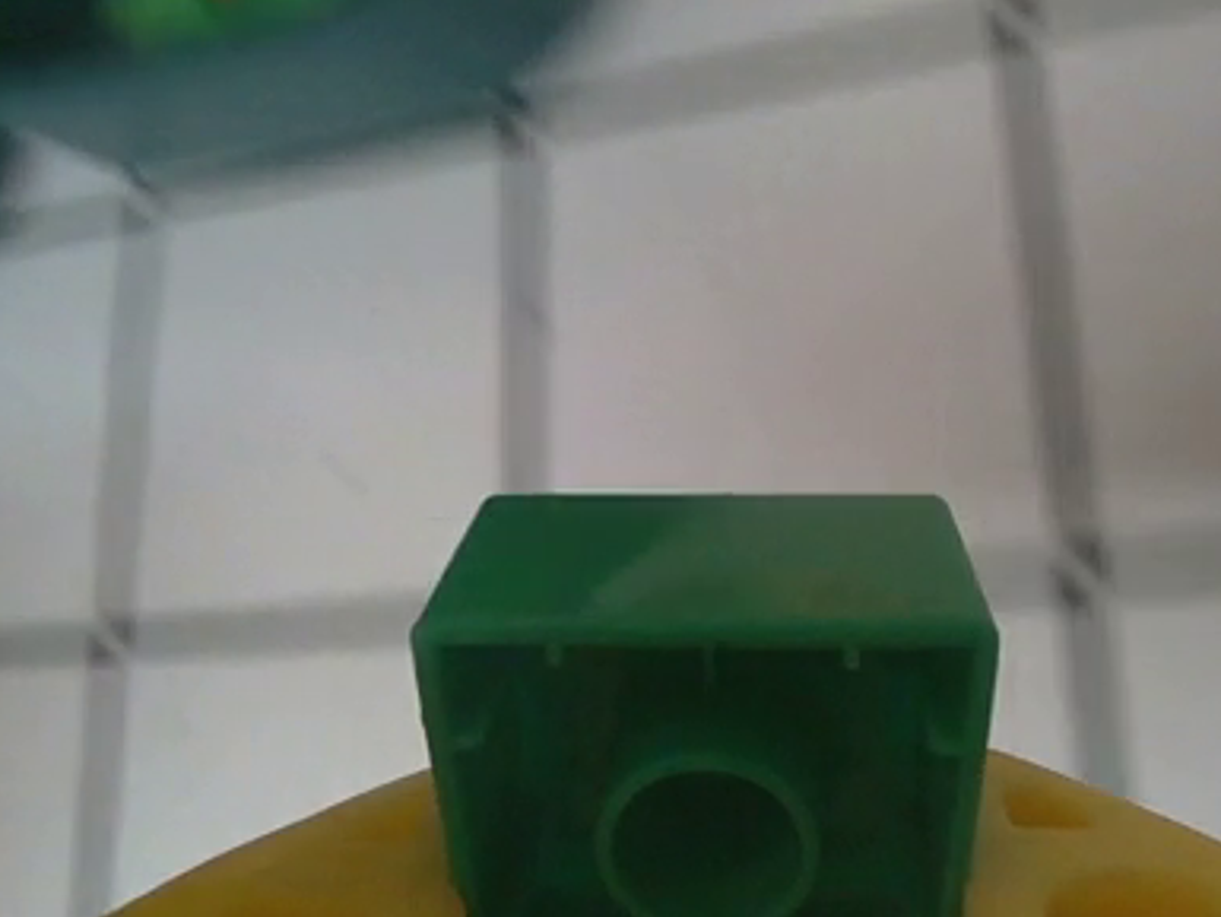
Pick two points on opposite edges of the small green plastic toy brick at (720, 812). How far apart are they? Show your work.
Actual size ≈ 2.8 cm
Edge pixels: (442, 812), (975, 812)
Size in pixels = 975 - 442 = 533 px
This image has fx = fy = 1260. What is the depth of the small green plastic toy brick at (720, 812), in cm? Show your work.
Distance from the camera = focal length × actual size / size in pixels = 1260 × 2.8 / 533 = 6.6 cm
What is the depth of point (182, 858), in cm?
24.8
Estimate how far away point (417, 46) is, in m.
0.225
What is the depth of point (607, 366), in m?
0.239
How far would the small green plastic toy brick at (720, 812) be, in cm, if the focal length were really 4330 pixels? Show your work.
Distance from the camera = focal length × actual size / size in pixels = 4330 × 2.8 / 533 = 22.7 cm
